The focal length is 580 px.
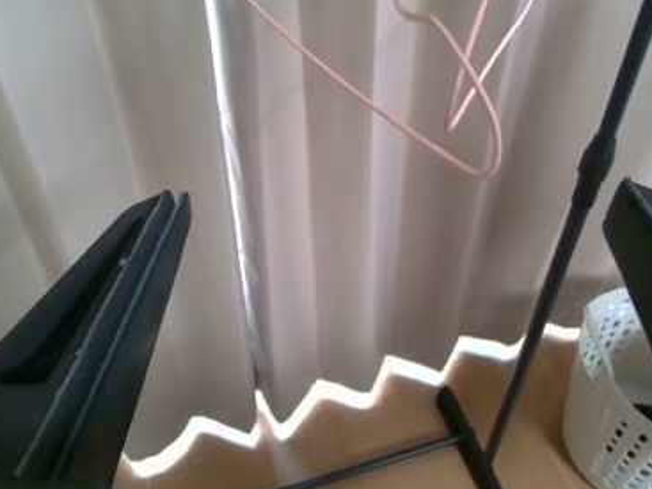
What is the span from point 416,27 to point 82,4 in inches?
16.60

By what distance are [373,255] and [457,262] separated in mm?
190

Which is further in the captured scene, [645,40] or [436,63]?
[436,63]

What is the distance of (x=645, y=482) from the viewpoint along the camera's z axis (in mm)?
1055

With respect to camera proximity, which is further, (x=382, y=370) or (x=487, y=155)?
(x=382, y=370)

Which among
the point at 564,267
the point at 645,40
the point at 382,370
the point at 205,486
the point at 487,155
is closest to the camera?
the point at 645,40

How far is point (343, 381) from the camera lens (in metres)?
1.341

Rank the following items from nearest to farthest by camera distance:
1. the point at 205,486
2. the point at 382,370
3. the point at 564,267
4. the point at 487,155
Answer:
the point at 564,267 < the point at 487,155 < the point at 205,486 < the point at 382,370

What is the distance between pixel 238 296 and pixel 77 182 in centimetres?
33.3

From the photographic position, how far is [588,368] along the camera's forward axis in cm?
107.3

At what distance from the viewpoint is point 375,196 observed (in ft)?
3.133

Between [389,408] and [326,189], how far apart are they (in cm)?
65.4

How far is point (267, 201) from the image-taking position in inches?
35.07

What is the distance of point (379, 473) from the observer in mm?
1246

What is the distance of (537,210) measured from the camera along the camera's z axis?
3.719 feet

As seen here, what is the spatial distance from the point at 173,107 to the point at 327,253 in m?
0.400

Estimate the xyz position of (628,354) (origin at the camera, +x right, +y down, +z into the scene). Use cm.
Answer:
(69.8, 25.5, 130.9)

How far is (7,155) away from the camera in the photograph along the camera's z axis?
74.1 cm

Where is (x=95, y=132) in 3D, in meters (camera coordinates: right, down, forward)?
(-0.297, -0.145, 0.758)

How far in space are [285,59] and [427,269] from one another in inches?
21.92

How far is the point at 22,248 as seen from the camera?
852 mm

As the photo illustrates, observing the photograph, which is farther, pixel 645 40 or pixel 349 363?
pixel 349 363

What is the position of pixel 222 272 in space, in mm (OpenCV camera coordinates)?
(-168, 46, 965)
